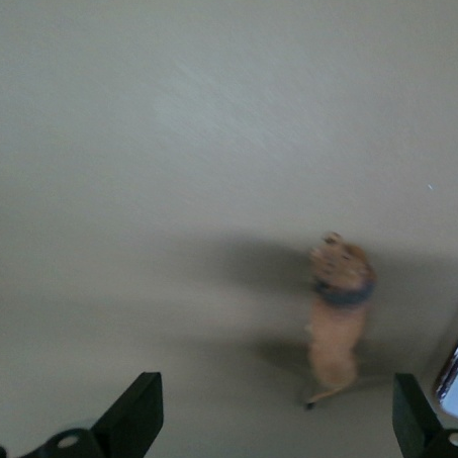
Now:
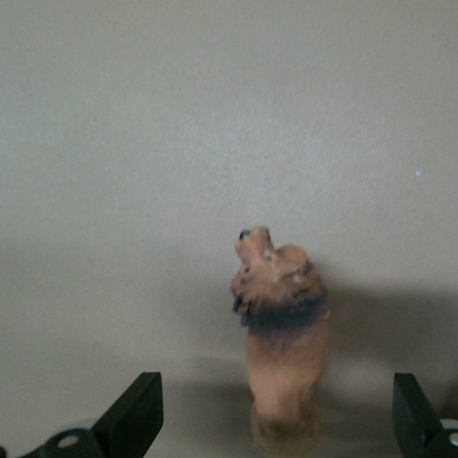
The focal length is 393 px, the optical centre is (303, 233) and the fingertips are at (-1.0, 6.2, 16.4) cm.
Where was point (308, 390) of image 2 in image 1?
[354, 343]
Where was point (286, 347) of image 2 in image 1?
[347, 314]
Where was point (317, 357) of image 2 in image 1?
[363, 320]
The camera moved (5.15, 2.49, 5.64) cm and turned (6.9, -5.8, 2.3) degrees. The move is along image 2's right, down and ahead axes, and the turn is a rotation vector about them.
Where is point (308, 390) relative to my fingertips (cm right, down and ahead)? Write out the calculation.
Match in image 1: (354, 343)
Lens distortion: small
Corrected for the turn = (354, 343) rotated by (-6.9, 5.8, -2.3) degrees = (404, 396)
Disparity in x = 404 - 308 = 96 px
Pixels from centre = 404 - 303 = 101 px
Depth = (focal length × move right - pixels from centre × move ahead) / disparity = (393 × 5.15 - 101 × 5.64) / 96 = (2023.95 - 569.64) / 96 = 1454.31 / 96 = 15.1 cm
Right of the camera = (x - centre x) × depth / focal length = (308 - 303) × 15.1 / 393 = 0.2 cm
Down from the camera = (y - centre y) × depth / focal length = (390 - 233) × 15.1 / 393 = 6.0 cm
From the fingertips = (right, down, depth) - fingertips = (0.2, 6.0, 15.1) - (-1.0, 6.2, 16.4) = (1.2, -0.2, -1.3) cm
Is that point where the fingertips would close? yes
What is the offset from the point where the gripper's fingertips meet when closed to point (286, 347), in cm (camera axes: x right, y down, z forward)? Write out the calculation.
Match in image 1: (347, 314)
Lens distortion: small
Corrected for the turn = (347, 314) rotated by (-6.9, 5.8, -2.3) degrees = (394, 364)
Disparity in x = 394 - 286 = 108 px
Pixels from centre = 394 - 303 = 91 px
Depth = (focal length × move right - pixels from centre × move ahead) / disparity = (393 × 5.15 - 91 × 5.64) / 108 = (2023.95 - 513.24) / 108 = 1510.71 / 108 = 14.0 cm
Right of the camera = (x - centre x) × depth / focal length = (286 - 303) × 14.0 / 393 = -0.6 cm
Down from the camera = (y - centre y) × depth / focal length = (347 - 233) × 14.0 / 393 = 4.1 cm
From the fingertips = (right, down, depth) - fingertips = (-0.6, 4.1, 14.0) - (-1.0, 6.2, 16.4) = (0.4, -2.1, -2.4) cm
Is that point where the fingertips would close? no
